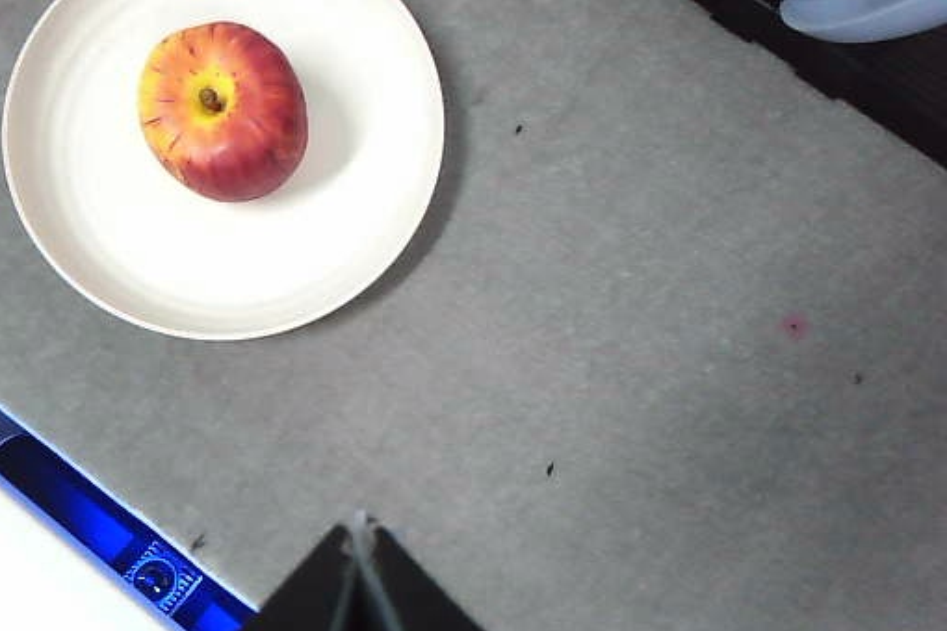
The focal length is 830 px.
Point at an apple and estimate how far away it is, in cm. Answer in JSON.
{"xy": [221, 112], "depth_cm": 34.2}
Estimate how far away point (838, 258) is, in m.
0.397
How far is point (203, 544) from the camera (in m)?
0.373
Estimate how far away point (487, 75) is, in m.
0.412
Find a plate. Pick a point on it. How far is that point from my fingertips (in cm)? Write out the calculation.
Where the fingertips would meet: pixel (366, 543), depth ≈ 13.4 cm
Plate: pixel (353, 216), depth ≈ 39.0 cm
Ahead = object depth - fingertip depth = 39.0 - 13.4 = 25.6 cm
Right of the fingertips ≈ -0.6 cm
Down from the fingertips ≈ -10.3 cm
Total distance = sqrt(ahead^2 + right^2 + down^2) = sqrt(25.6^2 + (-0.6)^2 + (-10.3)^2) = 27.6 cm
